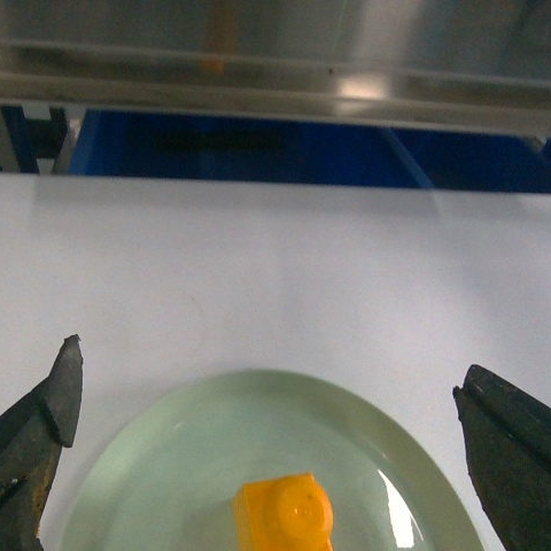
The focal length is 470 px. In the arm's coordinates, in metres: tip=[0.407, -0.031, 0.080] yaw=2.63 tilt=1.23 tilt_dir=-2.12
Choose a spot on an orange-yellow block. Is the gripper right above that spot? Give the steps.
Orange-yellow block: at (281, 513)
Where the gripper would land: (216, 532)
Gap right in the image ≈ 0.019 m
Gap up in the image ≈ -0.004 m
Image right, in the arm's axes = (cos(yaw), sin(yaw)) = (cos(2.63), sin(2.63)) = (-0.872, 0.490)
Image up, in the arm's axes = (-sin(yaw), cos(yaw)) = (-0.490, -0.872)
Move = gap right × image right + gap up × image up = 0.019 × (-0.872, 0.490) + (-0.004) × (-0.490, -0.872) = (-0.015, 0.013) m
Goal = tip + move = (0.407, -0.031) + (-0.015, 0.013) = (0.392, -0.018) m
Distance to move = √((-0.015)² + 0.013²) = 0.01985 m
Lined up (within 0.02 m)? 0.01985 < 0.02, so yes
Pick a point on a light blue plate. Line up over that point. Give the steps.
Light blue plate: at (160, 490)
Where the gripper would land: (216, 532)
Gap right in the image ≈ -0.026 m
Gap up in the image ≈ 0.018 m
Image right, in the arm's axes = (cos(yaw), sin(yaw)) = (cos(2.63), sin(2.63)) = (-0.872, 0.490)
Image up, in the arm's axes = (-sin(yaw), cos(yaw)) = (-0.490, -0.872)
Move = gap right × image right + gap up × image up = -0.026 × (-0.872, 0.490) + 0.018 × (-0.490, -0.872) = (0.014, -0.028) m
Goal = tip + move = (0.407, -0.031) + (0.014, -0.028) = (0.421, -0.059) m
Distance to move = √(0.014² + (-0.028)²) = 0.031 m
Already lined up (within 0.02 m)? 0.031 ≥ 0.02, so no
